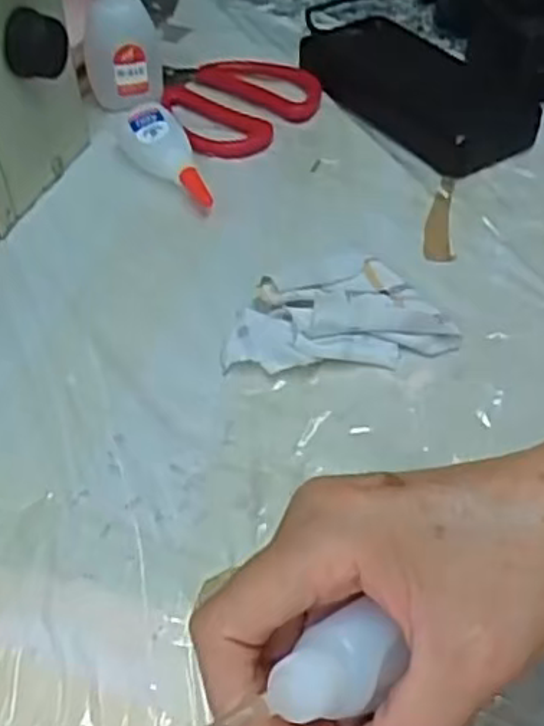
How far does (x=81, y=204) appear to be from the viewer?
20.18 inches

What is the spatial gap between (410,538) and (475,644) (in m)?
0.031

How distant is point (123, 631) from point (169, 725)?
42 millimetres

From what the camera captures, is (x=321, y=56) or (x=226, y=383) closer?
(x=226, y=383)

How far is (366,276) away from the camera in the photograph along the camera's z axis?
1.413ft

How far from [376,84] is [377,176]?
80 millimetres

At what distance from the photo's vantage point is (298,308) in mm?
419

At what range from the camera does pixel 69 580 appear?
12.95 inches

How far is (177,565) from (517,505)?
0.162m

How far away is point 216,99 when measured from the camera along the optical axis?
57.4 cm

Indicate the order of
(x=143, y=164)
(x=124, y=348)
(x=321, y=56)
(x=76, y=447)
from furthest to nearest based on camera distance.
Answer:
1. (x=321, y=56)
2. (x=143, y=164)
3. (x=124, y=348)
4. (x=76, y=447)

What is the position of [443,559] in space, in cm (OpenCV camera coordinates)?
(4.4, 5.0, 20.9)

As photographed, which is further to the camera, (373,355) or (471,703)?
(373,355)

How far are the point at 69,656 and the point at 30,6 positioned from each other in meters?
0.326

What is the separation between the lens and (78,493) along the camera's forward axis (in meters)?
0.359

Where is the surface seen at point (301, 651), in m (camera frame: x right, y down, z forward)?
(0.007, 0.071, 0.201)

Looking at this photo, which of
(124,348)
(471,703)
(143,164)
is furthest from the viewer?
(143,164)

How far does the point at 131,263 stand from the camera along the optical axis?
1.568 feet

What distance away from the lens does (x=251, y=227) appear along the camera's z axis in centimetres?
47.6

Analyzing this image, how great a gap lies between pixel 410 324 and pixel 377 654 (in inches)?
8.97

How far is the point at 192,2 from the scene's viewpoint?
691 millimetres

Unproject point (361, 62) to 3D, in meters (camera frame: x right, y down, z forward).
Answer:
(0.059, -0.191, 0.571)
